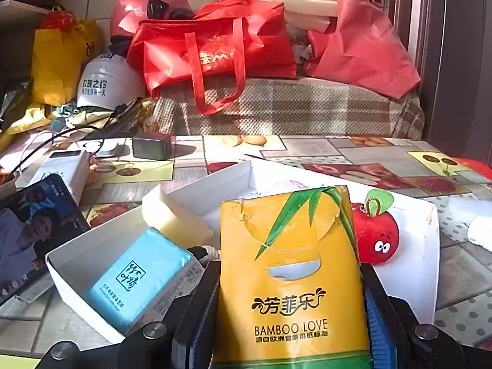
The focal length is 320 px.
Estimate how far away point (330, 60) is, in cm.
82.0
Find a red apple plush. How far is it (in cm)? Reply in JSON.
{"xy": [377, 236], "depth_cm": 27.8}
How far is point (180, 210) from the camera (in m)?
0.269
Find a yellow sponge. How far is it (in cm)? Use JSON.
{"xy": [175, 213], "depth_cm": 25.2}
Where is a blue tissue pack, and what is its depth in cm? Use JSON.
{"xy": [141, 276], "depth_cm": 18.7}
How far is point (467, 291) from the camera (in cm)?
26.8
